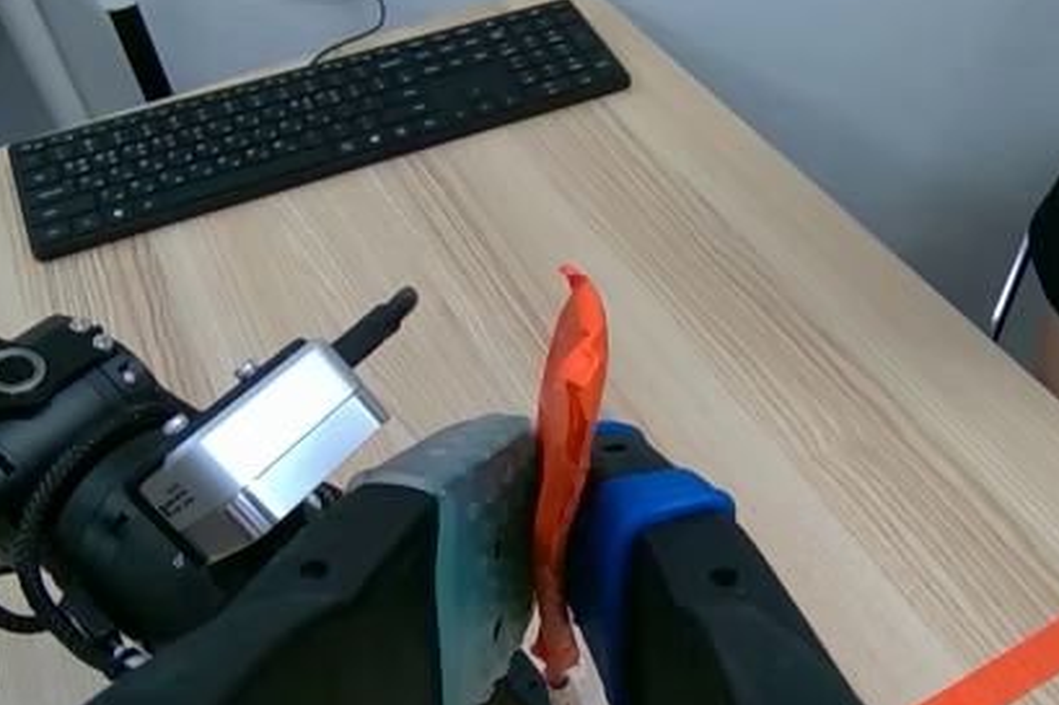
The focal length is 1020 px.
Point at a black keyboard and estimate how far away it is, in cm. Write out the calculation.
Pixel: (128, 174)
Edge pixels: (22, 205), (600, 39)
Apparent size = sqrt((600 - 22)^2 + (205 - 39)^2) = 601 px
Real size ≈ 41.7 cm
Depth = focal length * real size / apparent size = 1020 * 41.7 / 601 = 70.8 cm
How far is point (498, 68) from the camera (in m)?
0.746
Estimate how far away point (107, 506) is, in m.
0.273
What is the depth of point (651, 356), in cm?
58.3
